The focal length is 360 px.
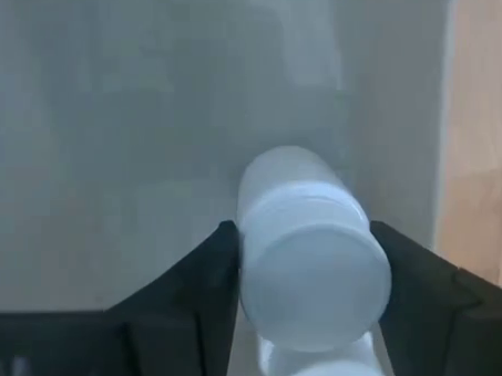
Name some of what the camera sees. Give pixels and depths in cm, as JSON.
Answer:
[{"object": "white pill bottle", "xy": [304, 246], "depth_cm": 7.8}]

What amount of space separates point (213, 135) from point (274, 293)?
94 mm

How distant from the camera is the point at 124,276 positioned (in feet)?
0.587

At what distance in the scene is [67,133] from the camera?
15.5cm

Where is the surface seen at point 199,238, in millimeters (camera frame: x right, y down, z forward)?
(-25, 24, 175)

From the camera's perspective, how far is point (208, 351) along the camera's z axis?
7.0cm

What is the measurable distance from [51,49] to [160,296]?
0.128 m

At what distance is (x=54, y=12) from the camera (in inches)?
5.51

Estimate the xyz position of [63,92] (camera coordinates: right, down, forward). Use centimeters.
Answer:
(-7.7, -4.0, 15.0)

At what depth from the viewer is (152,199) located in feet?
0.549

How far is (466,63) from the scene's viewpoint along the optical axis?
0.156 metres

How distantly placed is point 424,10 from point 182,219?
0.142 m

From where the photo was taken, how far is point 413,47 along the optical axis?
0.152 m

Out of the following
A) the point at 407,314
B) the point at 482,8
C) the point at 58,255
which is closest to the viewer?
the point at 407,314

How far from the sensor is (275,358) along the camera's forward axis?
110mm

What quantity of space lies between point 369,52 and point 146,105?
0.324ft

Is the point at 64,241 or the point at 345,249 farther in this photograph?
the point at 64,241

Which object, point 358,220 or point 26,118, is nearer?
point 358,220
